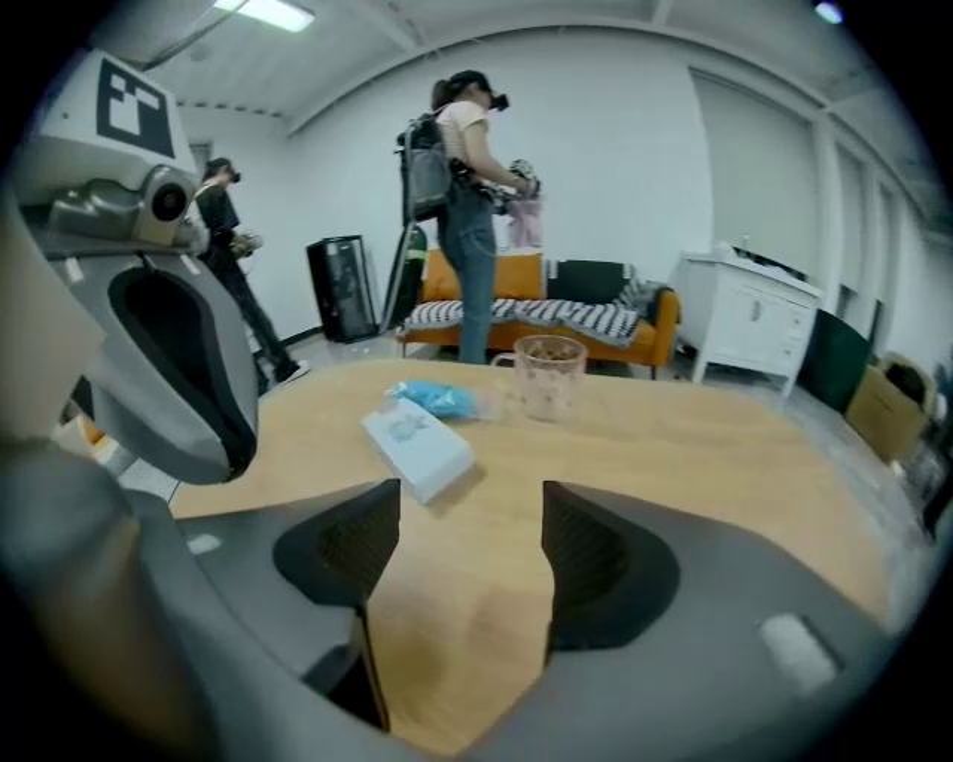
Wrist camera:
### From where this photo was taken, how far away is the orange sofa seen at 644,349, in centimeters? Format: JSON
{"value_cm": 97.6}

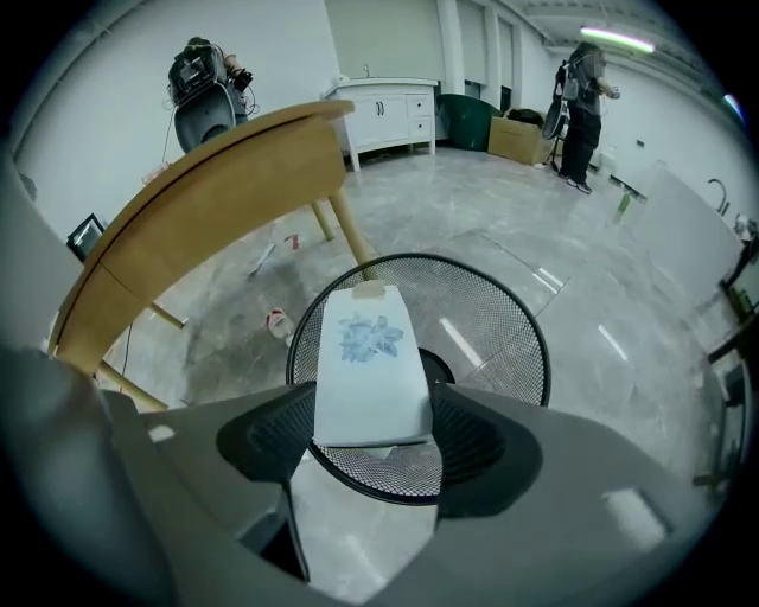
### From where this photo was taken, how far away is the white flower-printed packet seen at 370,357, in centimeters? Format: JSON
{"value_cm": 10.2}

